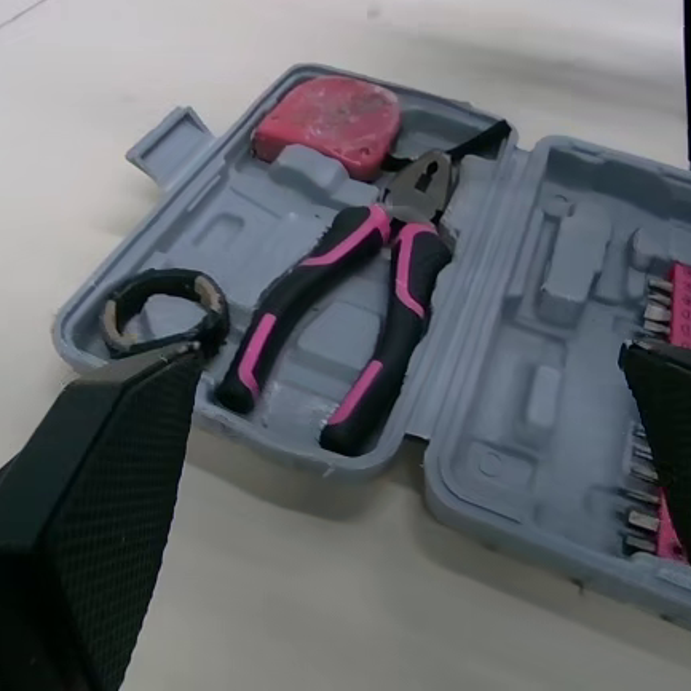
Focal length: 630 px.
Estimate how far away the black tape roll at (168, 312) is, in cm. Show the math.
Real span ≈ 4.2 cm
Edge pixels: (102, 312), (227, 312)
Apparent span = 227 − 102 = 125 px
Depth = focal length × real span ÷ apparent span = 630 × 4.2 ÷ 125 = 21.2 cm
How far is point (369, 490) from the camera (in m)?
0.198
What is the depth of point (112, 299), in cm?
21.7
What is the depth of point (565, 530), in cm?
18.6
